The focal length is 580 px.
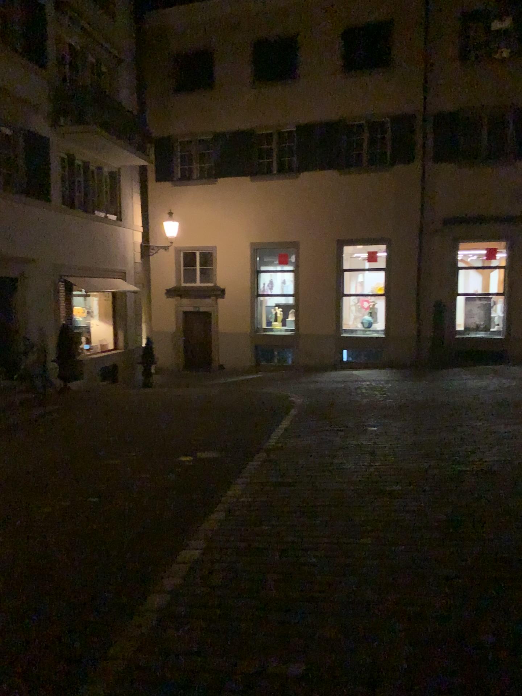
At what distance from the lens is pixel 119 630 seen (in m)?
2.87

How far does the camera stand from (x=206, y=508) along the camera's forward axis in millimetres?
4766

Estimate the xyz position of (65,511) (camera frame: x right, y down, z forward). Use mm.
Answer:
(-1548, 1358, 4594)

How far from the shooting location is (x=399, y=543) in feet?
12.7

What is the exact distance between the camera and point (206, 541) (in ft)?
13.4

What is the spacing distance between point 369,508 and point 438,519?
1.82 ft

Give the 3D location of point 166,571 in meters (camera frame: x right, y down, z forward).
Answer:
(-0.59, 1.44, 3.61)

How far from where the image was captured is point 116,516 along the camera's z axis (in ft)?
14.9

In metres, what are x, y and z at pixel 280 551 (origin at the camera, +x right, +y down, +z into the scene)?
(0.13, 1.41, 3.84)

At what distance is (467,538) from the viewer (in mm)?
3908

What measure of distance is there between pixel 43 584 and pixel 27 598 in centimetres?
18

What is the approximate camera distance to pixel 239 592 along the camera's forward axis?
3.30m

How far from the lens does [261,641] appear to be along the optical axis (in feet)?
9.11

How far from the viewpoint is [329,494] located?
498 cm
